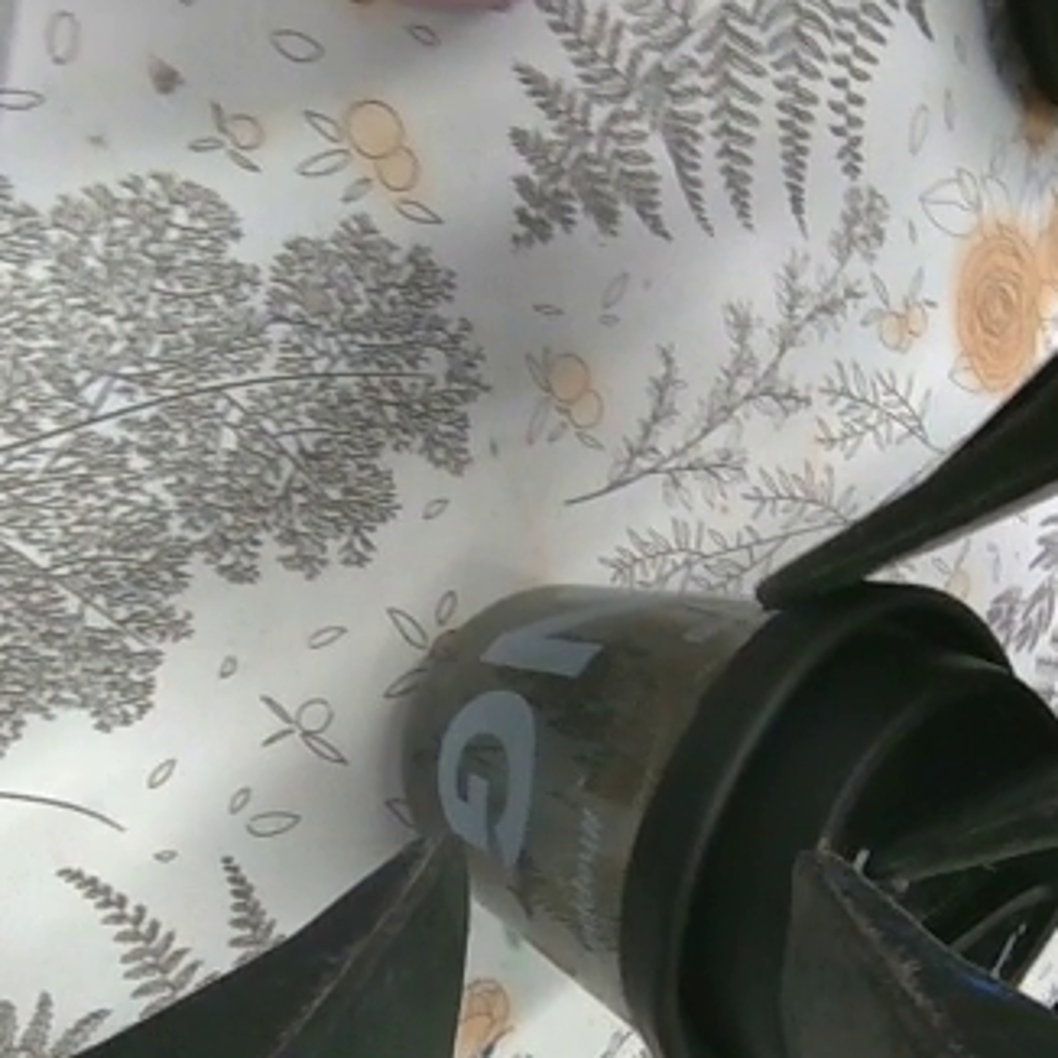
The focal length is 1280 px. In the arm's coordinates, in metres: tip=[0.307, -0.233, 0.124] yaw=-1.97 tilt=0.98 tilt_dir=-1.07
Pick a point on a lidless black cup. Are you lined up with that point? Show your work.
Lidless black cup: at (637, 757)
Going straight down, the gripper lands at: (229, 743)
Gap right in the image ≈ 0.021 m
Gap up in the image ≈ 0.008 m
Image right, in the arm's axes = (cos(yaw), sin(yaw)) = (cos(-1.97), sin(-1.97)) = (-0.389, -0.921)
Image up, in the arm's axes = (-sin(yaw), cos(yaw)) = (0.921, -0.389)
Move = gap right · image right + gap up · image up = 0.021 · (-0.389, -0.921) + 0.008 · (0.921, -0.389) = (-0.001, -0.022) m
Target = tip + move = (0.307, -0.233) + (-0.001, -0.022) = (0.306, -0.255) m
Distance to move = √((-0.001)² + (-0.022)²) = 0.022 m
Lined up (within 0.02 m)? 0.022 ≥ 0.02, so no
